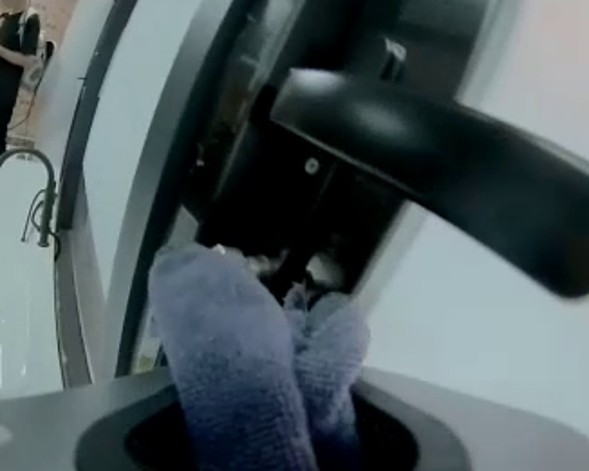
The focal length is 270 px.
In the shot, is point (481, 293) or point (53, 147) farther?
point (53, 147)

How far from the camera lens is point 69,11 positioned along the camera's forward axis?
6.235 ft

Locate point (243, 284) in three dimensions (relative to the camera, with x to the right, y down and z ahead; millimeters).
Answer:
(-16, 15, 81)

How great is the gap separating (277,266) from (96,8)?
2714 millimetres

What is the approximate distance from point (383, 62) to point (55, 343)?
2.527 feet

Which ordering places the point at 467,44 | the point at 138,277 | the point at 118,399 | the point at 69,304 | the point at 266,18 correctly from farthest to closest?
the point at 69,304 → the point at 138,277 → the point at 266,18 → the point at 467,44 → the point at 118,399

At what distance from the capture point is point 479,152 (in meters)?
0.048

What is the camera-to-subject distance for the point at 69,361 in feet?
2.526

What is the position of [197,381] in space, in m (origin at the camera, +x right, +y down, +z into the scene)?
(-0.026, 0.040, 0.066)

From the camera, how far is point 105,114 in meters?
0.942

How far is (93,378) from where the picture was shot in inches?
29.99

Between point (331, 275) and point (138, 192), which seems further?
point (138, 192)

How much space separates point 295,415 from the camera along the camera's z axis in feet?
0.220

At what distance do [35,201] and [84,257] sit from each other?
431mm

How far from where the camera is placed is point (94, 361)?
29.21 inches

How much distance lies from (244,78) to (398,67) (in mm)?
76

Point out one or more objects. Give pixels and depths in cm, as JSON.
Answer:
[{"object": "black lever handle", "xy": [456, 183], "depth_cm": 5.2}, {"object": "bunched blue cloth", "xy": [248, 387], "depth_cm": 6.5}]

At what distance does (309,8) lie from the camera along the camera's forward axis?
111 mm
